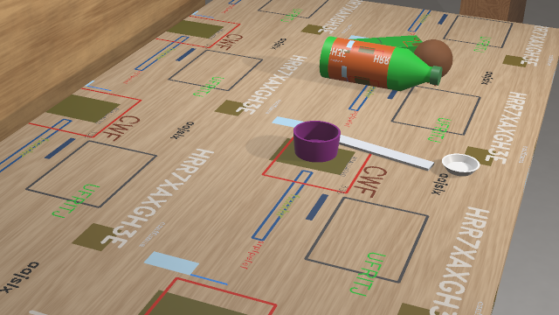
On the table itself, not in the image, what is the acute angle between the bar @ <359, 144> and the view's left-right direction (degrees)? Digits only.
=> 32
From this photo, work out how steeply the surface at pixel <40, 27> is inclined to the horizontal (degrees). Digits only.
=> 90
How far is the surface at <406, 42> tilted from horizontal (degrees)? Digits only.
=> 2
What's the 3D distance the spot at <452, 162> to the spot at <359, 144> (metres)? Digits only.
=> 0.133
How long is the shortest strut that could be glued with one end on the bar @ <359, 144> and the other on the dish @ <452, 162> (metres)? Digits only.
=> 0.012
